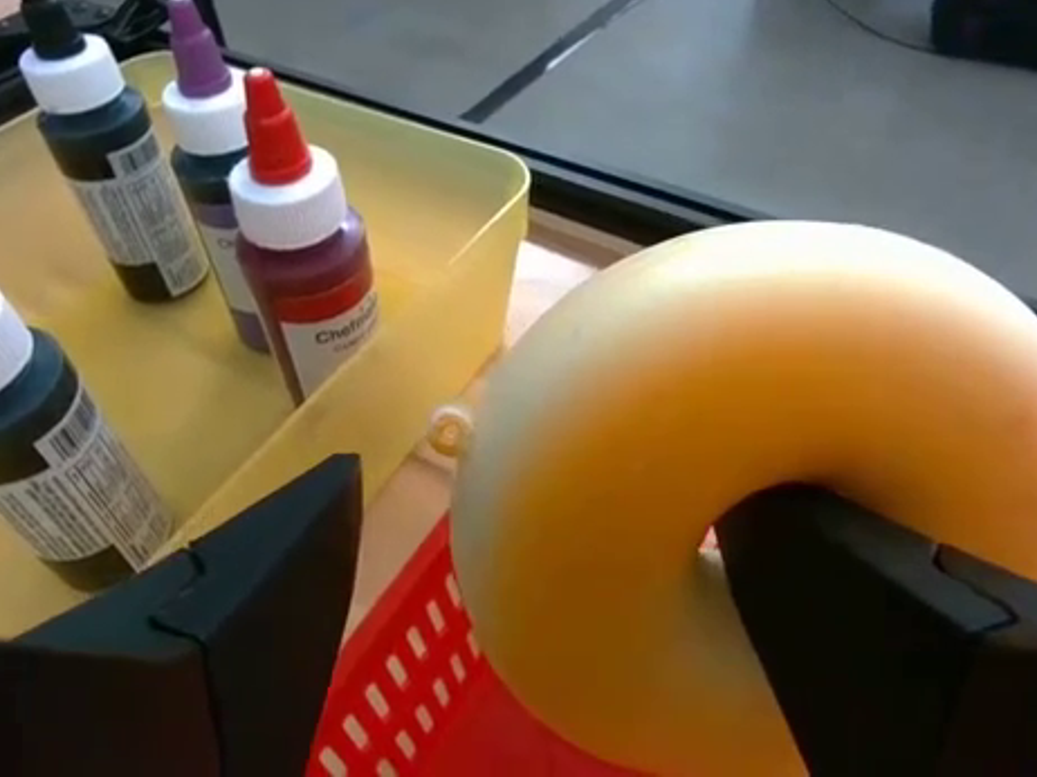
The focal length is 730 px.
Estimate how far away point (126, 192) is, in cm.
24.8
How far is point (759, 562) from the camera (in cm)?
9.1
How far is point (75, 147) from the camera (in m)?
0.233
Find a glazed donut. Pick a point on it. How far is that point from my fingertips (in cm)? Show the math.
Where the fingertips would meet: at (559, 490), depth: about 10.9 cm
Glazed donut: at (759, 418), depth: about 8.1 cm
Ahead = object depth - fingertip depth = 8.1 - 10.9 = -2.8 cm
Right of the fingertips: about 2.0 cm
Down from the fingertips: about -1.3 cm
Straight-line distance = sqrt(ahead^2 + right^2 + down^2) = sqrt((-2.8)^2 + 2.0^2 + (-1.3)^2) = 3.7 cm
